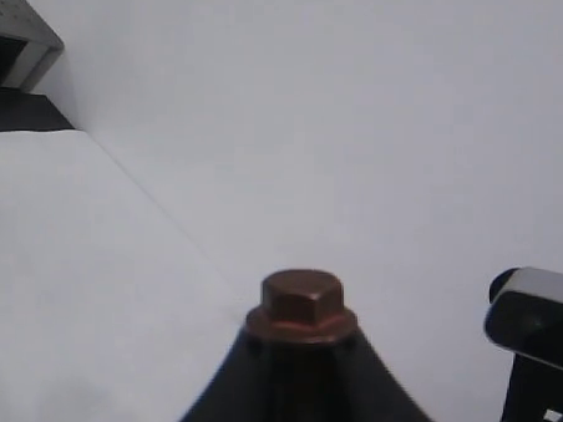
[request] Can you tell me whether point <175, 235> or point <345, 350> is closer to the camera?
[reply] Between point <175, 235> and point <345, 350>, the one closer to the camera is point <345, 350>.
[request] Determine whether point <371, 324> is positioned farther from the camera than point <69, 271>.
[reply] yes
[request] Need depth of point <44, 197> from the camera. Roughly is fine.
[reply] The distance between the camera and point <44, 197> comes out to 23 inches.
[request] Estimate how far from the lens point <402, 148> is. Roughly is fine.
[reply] Seen from the camera, point <402, 148> lies at a depth of 24 inches.
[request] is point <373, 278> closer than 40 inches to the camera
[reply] yes
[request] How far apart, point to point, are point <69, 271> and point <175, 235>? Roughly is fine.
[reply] Going straight from point <69, 271> to point <175, 235> covers 7 inches.
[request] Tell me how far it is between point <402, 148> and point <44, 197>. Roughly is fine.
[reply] Point <402, 148> and point <44, 197> are 14 inches apart.
